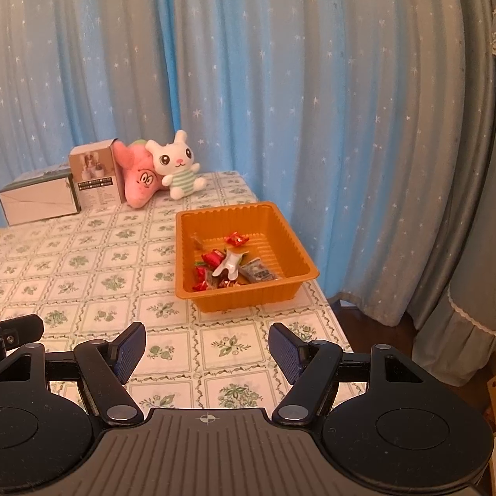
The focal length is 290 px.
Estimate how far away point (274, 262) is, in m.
0.546
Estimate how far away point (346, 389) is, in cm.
29.1
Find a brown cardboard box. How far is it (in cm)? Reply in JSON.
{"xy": [98, 177], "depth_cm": 78.2}
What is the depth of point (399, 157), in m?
0.877
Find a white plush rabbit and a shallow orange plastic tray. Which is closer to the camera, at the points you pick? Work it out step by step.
White plush rabbit: pixel (174, 160), depth: about 76.0 cm
Shallow orange plastic tray: pixel (274, 242), depth: about 57.3 cm
Depths: 57.3 < 76.0
Closer: shallow orange plastic tray
